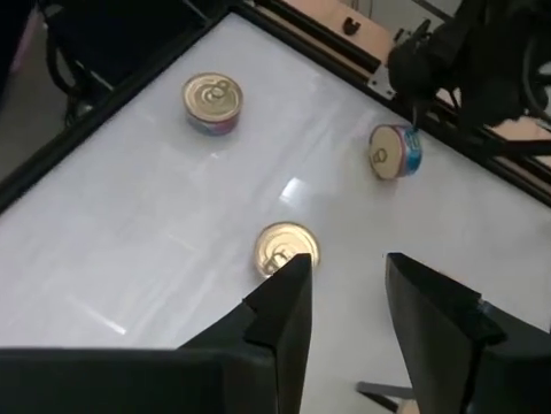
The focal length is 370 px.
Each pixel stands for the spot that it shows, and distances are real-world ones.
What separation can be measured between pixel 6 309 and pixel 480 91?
1.871 feet

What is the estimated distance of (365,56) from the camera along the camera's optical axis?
2.212 feet

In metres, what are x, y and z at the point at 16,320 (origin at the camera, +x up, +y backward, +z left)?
(-0.126, -0.441, 0.287)

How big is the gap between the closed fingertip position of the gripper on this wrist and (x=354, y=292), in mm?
418

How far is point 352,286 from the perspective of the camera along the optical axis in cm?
50.9

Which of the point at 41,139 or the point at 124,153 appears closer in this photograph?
the point at 124,153

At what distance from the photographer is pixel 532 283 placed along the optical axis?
0.548 metres

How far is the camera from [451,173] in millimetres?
614

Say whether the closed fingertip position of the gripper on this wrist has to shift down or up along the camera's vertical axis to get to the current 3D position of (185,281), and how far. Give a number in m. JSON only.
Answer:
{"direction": "down", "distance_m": 0.074}

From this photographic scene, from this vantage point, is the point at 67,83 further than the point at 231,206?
Yes

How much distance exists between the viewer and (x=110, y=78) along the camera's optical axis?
952mm

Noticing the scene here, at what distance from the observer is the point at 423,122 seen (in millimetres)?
628

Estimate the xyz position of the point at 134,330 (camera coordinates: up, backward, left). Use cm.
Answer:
(-14.5, -45.2, 16.4)

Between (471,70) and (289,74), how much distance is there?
33.6 cm

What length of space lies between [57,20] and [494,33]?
98.9 cm

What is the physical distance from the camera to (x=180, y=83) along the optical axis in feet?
1.979

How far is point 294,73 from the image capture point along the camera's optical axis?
64.8cm

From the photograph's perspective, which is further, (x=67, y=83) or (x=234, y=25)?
(x=67, y=83)

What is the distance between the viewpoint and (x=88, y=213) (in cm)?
50.1

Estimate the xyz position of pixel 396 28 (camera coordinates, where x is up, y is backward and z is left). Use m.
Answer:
(0.801, -1.621, -0.544)

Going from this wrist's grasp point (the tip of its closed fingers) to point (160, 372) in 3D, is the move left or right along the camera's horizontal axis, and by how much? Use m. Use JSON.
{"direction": "left", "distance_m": 0.032}

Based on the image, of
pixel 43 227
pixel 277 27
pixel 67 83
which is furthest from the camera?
pixel 67 83

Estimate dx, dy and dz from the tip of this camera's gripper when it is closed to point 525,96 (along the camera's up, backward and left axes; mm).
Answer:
(124, -217, -212)

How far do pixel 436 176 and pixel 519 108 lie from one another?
266 millimetres

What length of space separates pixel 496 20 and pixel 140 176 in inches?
18.06

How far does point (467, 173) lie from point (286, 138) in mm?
323

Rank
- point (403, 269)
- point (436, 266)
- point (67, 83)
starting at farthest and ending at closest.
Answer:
1. point (67, 83)
2. point (436, 266)
3. point (403, 269)
